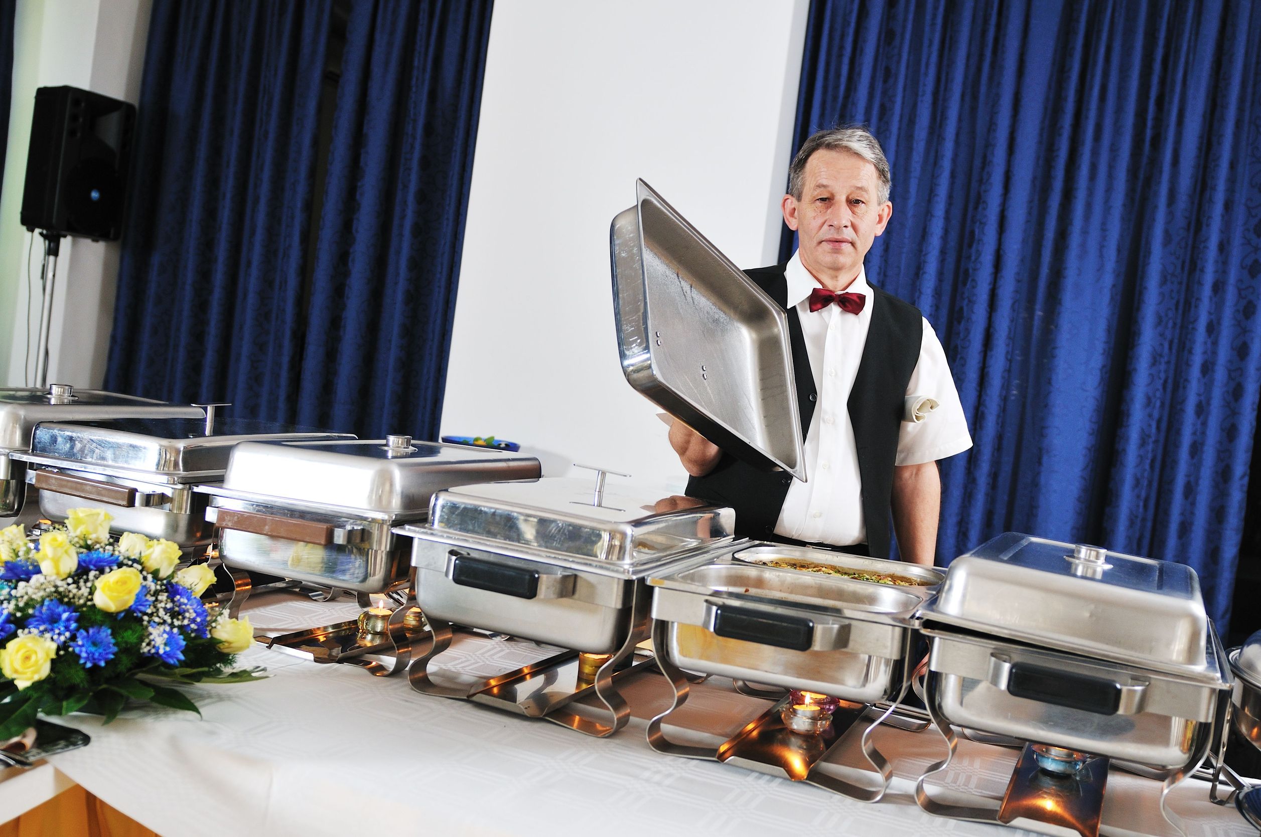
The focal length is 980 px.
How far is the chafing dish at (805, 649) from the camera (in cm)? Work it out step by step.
Endpoints: (649, 579), (944, 578)
True span ≈ 33.3 cm
Apparent span = √((944 − 649)² + (579 − 578)²) = 295 px
Depth = focal length × true span ÷ apparent span = 980 × 33.3 ÷ 295 = 110.6 cm
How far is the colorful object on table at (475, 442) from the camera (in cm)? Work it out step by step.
Endpoints: (442, 436), (519, 446)
True span ≈ 23.5 cm
Apparent span = √((519 − 442)² + (446 − 436)²) = 78 px
Depth = focal length × true span ÷ apparent span = 980 × 23.5 ÷ 78 = 295.3 cm
